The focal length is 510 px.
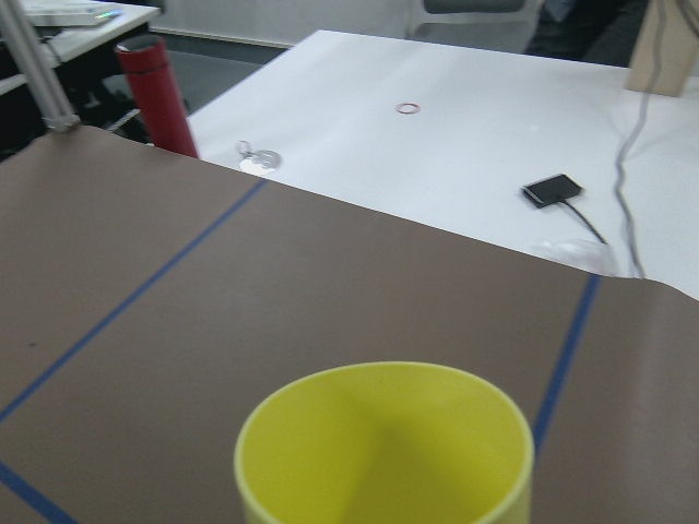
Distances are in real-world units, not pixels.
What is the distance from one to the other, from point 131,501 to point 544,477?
0.305m

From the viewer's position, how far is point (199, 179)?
69.4 cm

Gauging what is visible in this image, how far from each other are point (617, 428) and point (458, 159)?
18.65 inches

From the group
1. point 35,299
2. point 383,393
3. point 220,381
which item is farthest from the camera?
point 35,299

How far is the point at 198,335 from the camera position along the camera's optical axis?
0.491 m

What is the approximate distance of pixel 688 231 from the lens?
25.26 inches

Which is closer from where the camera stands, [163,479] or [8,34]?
[163,479]

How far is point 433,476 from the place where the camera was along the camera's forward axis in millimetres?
169

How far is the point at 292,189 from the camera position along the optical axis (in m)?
0.653

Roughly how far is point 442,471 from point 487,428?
0.024 m

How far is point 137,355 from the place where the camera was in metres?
0.483

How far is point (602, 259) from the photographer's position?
1.893ft

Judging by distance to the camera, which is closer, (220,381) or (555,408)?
(555,408)

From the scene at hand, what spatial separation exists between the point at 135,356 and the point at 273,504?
0.385 metres

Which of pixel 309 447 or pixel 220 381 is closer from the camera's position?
pixel 309 447

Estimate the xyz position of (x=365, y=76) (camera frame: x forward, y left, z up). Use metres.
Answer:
(0.960, -0.030, 0.354)

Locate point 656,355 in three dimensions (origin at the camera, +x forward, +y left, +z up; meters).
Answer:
(0.416, -0.253, -0.075)

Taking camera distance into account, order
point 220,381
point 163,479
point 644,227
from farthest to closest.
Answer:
point 644,227
point 220,381
point 163,479

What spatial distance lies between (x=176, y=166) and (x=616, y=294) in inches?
23.02

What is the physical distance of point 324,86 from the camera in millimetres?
947

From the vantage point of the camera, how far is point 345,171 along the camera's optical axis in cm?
71.8

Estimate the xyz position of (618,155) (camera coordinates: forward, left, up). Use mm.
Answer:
(778, -414, 167)

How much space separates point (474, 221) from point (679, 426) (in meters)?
0.308
